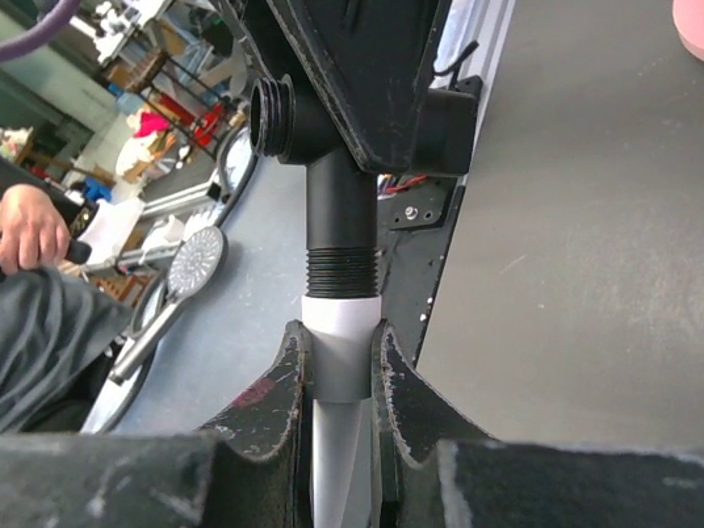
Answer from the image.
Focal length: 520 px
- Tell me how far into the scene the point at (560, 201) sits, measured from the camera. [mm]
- ~427 mm
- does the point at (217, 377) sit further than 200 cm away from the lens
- Nope
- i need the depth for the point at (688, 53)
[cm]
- ~41.3 cm
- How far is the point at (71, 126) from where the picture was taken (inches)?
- ~192.3 in
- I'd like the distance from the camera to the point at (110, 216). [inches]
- ~42.1 in
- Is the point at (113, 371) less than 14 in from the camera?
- Nope
